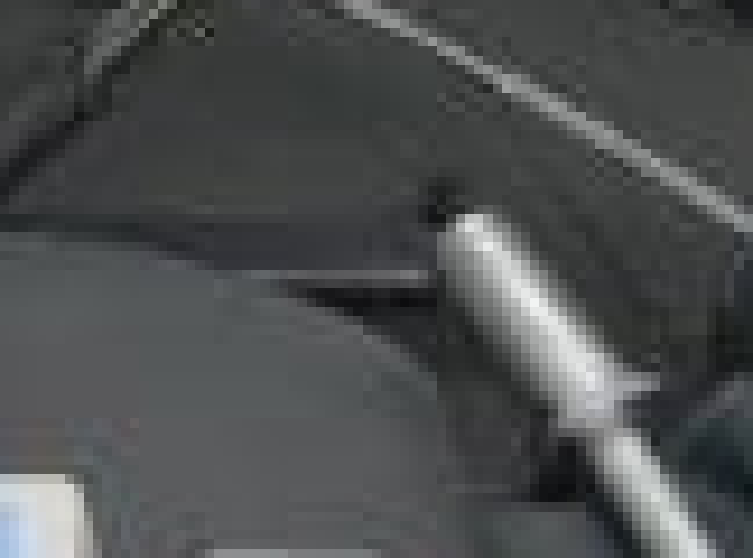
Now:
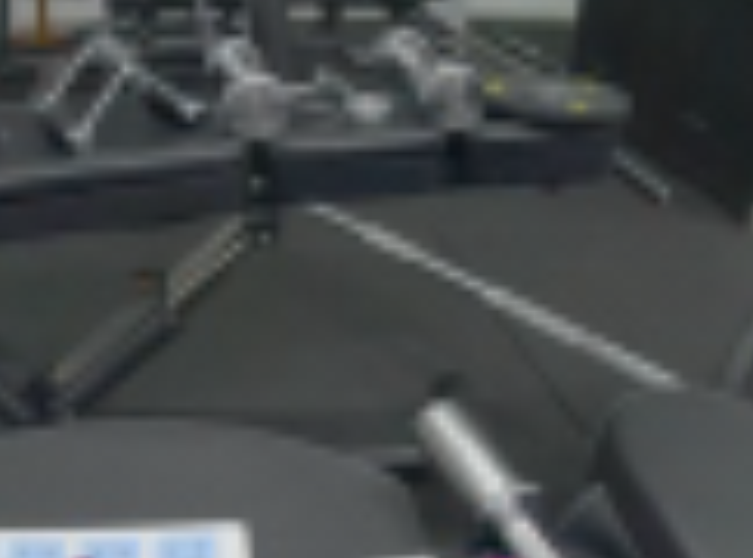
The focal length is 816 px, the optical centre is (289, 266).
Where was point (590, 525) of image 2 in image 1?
[727, 440]
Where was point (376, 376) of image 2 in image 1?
[358, 175]
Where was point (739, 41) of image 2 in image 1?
out of view
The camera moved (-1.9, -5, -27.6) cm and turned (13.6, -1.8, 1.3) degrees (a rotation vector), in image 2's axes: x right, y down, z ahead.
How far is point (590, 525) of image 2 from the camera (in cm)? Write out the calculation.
Same point in image 1: (727, 440)
Lens distortion: too large to triangulate
Depth by eye ≈ 55.1 cm
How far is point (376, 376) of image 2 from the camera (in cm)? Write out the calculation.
Same point in image 1: (358, 175)
Lens distortion: small
Corrected for the turn = (358, 175) rotated by (-13.6, 1.8, -1.3) degrees = (384, 368)
Shift in x = 384 − 376 = 8 px, too small to triangulate
Depth by eye ≈ 157.3 cm
